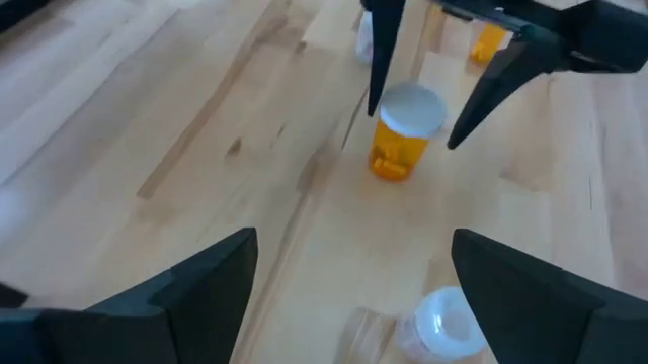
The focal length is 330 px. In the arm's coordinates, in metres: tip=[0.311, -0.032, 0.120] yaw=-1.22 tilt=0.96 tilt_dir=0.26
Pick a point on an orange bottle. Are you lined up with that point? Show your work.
Orange bottle: pixel (404, 130)
Going straight down, the gripper lands at: (321, 321)
Offset right in the picture ≈ 0.045 m
Offset up in the picture ≈ 0.103 m
Picture right, in the arm's axes = (cos(yaw), sin(yaw)) = (cos(-1.22), sin(-1.22)) = (0.344, -0.939)
Picture up, in the arm's axes = (-sin(yaw), cos(yaw)) = (0.939, 0.344)
Move = offset right × picture right + offset up × picture up = 0.045 × (0.344, -0.939) + 0.103 × (0.939, 0.344) = (0.112, -0.007) m
Goal = tip + move = (0.311, -0.032) + (0.112, -0.007) = (0.423, -0.039) m
Length of the move = √(0.112² + (-0.007)²) = 0.112 m
Lined up (within 0.02 m)? 0.112 ≥ 0.02, so no
